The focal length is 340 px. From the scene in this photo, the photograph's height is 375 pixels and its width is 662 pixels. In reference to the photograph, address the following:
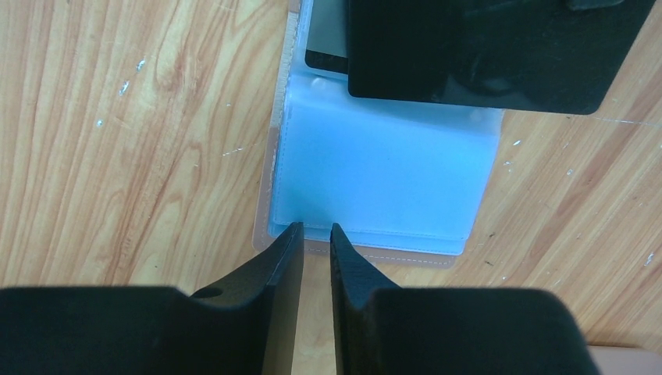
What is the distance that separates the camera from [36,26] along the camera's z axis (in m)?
0.111

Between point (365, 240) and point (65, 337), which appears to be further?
point (365, 240)

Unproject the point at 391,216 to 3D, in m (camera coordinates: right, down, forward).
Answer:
(0.029, 0.014, 0.153)

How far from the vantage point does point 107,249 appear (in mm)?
144

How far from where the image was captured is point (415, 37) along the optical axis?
10.6cm

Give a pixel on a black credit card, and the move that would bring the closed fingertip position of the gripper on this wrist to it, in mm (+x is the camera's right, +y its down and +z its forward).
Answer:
(475, 62), offset (53, -59, -43)

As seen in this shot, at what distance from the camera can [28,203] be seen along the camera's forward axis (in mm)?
131

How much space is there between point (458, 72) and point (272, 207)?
0.090 meters

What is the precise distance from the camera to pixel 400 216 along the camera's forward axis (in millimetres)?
153

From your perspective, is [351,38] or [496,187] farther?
[496,187]

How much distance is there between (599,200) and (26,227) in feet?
0.922

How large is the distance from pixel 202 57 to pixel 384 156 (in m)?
0.081

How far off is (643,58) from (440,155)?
0.116 meters

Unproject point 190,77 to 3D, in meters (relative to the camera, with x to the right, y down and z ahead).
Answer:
(-0.052, -0.041, 0.126)

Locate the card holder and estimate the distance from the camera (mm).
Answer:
(390, 180), 146 mm

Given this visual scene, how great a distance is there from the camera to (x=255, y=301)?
2.51 inches

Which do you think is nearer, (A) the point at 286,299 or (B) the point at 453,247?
(A) the point at 286,299

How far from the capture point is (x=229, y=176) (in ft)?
0.469

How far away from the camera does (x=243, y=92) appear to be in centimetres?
13.2
